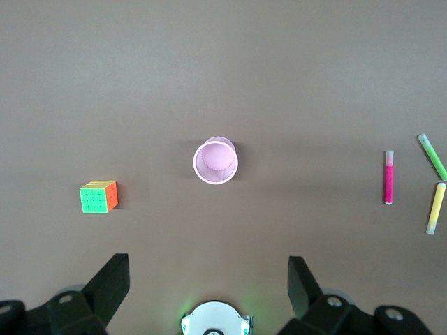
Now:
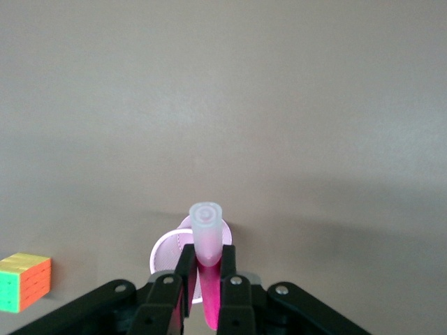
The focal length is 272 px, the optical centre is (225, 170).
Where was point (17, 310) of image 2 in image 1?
[107, 211]
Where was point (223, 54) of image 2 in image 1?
[219, 31]
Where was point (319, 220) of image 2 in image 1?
[288, 133]
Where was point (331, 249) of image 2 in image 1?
[296, 150]
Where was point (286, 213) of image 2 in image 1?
[268, 131]
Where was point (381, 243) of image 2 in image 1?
[325, 143]
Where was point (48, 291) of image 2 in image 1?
[117, 203]
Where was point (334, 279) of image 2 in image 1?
[300, 168]
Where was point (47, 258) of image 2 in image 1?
[114, 181]
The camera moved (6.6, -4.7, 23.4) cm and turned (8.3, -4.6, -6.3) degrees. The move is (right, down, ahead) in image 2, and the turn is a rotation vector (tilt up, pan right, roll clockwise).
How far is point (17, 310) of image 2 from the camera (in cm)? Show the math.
Same point in image 1: (107, 211)
Lens distortion: small
Corrected for the turn = (107, 211) rotated by (-8.3, 4.6, 6.3) degrees = (123, 238)
Parallax in x = 123 − 17 = 106 px
Pixels from centre = 123 − 225 = -102 px
Depth = (focal length × move right − pixels from centre × move ahead) ÷ parallax = (272 × 6.6 − (-102) × 23.4) ÷ 106 = (1795.2 − (-2386.8)) ÷ 106 = 4182 ÷ 106 = 39.5 cm
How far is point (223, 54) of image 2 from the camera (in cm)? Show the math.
Same point in image 1: (219, 31)
Lens distortion: small
Corrected for the turn = (219, 31) rotated by (-8.3, 4.6, 6.3) degrees = (253, 78)
Parallax in x = 253 − 223 = 30 px
Pixels from centre = 253 − 225 = 28 px
Depth = (focal length × move right − pixels from centre × move ahead) ÷ parallax = (272 × 6.6 − 28 × 23.4) ÷ 30 = (1795.2 − 655.2) ÷ 30 = 1140 ÷ 30 = 38.0 cm
